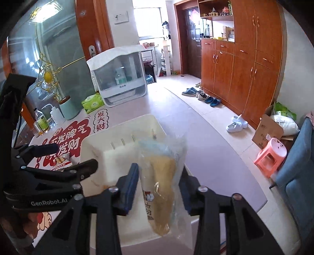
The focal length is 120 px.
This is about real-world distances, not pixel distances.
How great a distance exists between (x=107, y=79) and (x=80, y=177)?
541 mm

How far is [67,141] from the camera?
0.462m

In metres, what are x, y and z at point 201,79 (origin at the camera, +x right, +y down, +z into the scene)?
(0.815, -1.019, 1.951)

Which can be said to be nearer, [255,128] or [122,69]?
[122,69]

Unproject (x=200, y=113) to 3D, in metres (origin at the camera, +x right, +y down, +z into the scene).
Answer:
(0.614, -0.319, 1.641)

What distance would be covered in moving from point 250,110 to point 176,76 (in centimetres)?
213.7

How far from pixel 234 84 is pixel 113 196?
1.833 m

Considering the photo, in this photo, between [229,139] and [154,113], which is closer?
[154,113]

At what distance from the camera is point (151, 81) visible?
92.46 inches

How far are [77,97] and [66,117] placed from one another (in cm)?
16.4

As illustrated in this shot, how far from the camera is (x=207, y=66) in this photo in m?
1.642

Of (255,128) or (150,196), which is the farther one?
(255,128)

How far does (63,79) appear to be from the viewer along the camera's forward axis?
1.725 ft

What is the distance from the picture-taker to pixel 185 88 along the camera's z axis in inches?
89.98

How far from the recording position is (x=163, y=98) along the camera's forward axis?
59.2 centimetres

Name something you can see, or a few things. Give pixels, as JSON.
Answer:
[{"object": "clear pastry bag", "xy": [162, 176]}]

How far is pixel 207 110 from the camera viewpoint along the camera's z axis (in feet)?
5.478

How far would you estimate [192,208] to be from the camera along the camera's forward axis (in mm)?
65
